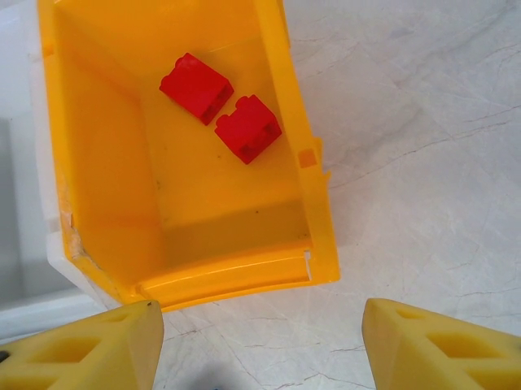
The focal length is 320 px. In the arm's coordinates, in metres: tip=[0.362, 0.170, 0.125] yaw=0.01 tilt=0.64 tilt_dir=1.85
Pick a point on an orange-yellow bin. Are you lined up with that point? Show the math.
Orange-yellow bin: pixel (180, 225)
Going straight down, the gripper lands at: (290, 285)
Offset right in the picture: about -0.078 m
Offset up in the picture: about 0.035 m
Picture right, in the arm's axes = (cos(yaw), sin(yaw)) = (cos(0.01), sin(0.01)) = (1.000, 0.010)
Picture up, in the arm's axes = (-sin(yaw), cos(yaw)) = (-0.010, 1.000)
Move = offset right * picture right + offset up * picture up = -0.078 * (1.000, 0.010) + 0.035 * (-0.010, 1.000) = (-0.078, 0.034) m
New position = tip + move = (0.362, 0.170) + (-0.078, 0.034) = (0.284, 0.204) m
Distance to move = sqrt((-0.078)^2 + 0.034^2) = 0.085 m
Lined up (within 0.02 m)? 0.085 >= 0.02, so no
